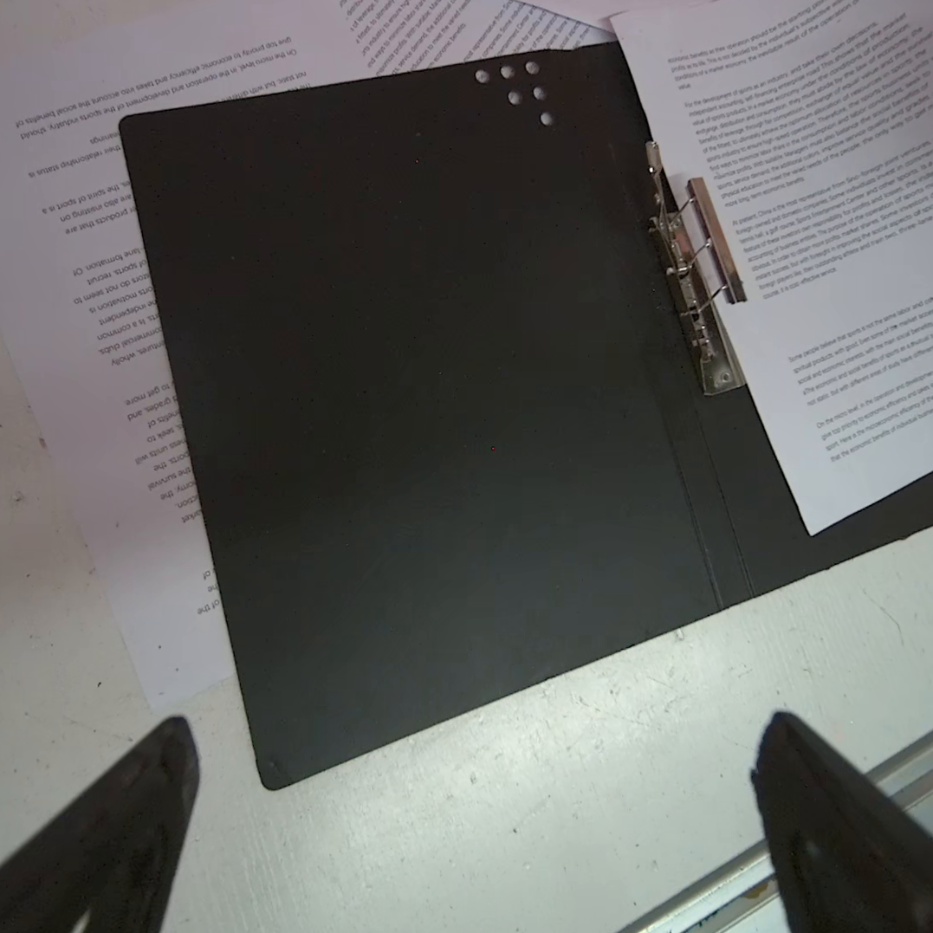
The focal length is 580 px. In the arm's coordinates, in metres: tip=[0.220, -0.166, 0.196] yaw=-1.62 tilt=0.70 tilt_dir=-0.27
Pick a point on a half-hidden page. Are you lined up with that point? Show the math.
Half-hidden page: at (66, 275)
Going straight down, the gripper lands at: (391, 629)
Gap right in the picture ≈ -0.157 m
Gap up in the picture ≈ 0.153 m
Picture right, in the arm's axes = (cos(yaw), sin(yaw)) = (cos(-1.62), sin(-1.62)) = (-0.049, -0.999)
Picture up, in the arm's axes = (-sin(yaw), cos(yaw)) = (0.999, -0.049)
Move = gap right * picture right + gap up * picture up = -0.157 * (-0.049, -0.999) + 0.153 * (0.999, -0.049) = (0.161, 0.149) m
Target = tip + move = (0.220, -0.166) + (0.161, 0.149) = (0.381, -0.017) m
Length of the move = sqrt(0.161^2 + 0.149^2) = 0.219 m
Lined up (within 0.02 m)? 0.219 >= 0.02, so no
